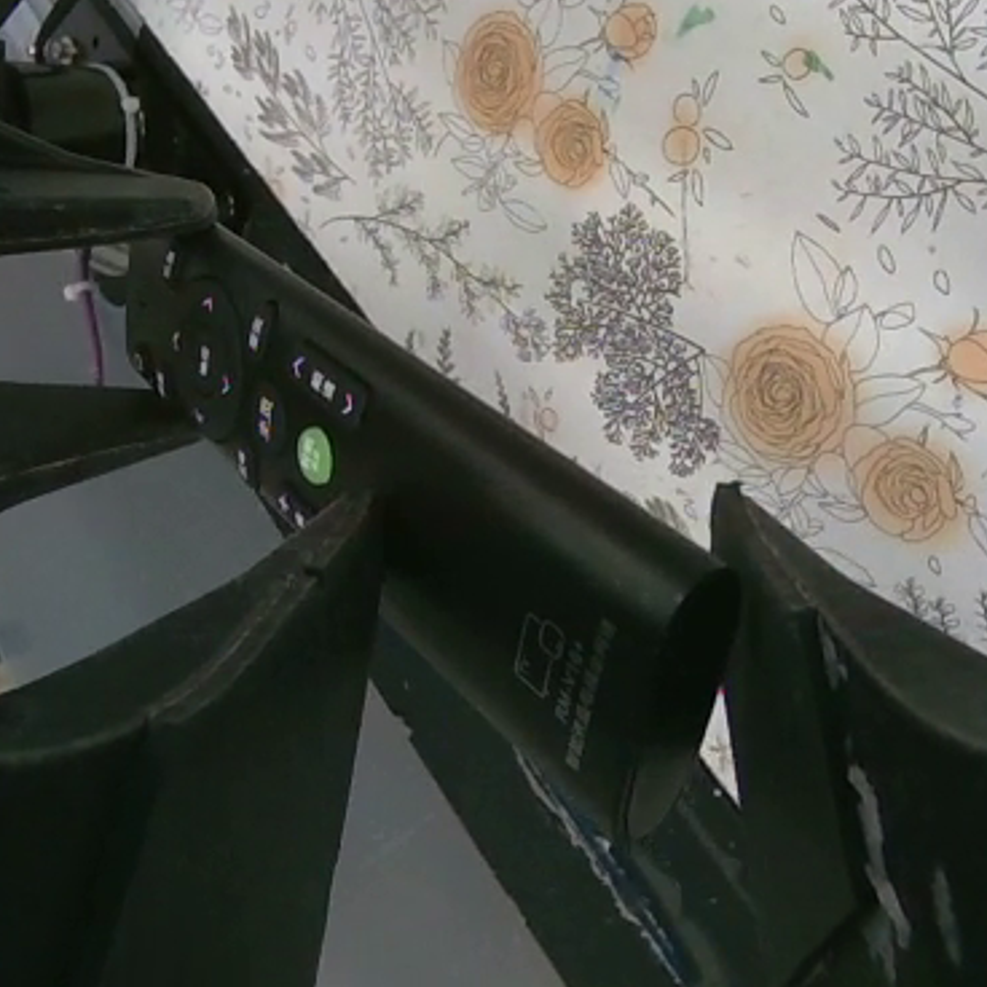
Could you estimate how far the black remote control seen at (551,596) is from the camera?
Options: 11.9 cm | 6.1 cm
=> 11.9 cm
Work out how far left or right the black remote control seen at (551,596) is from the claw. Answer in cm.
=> right by 0.1 cm
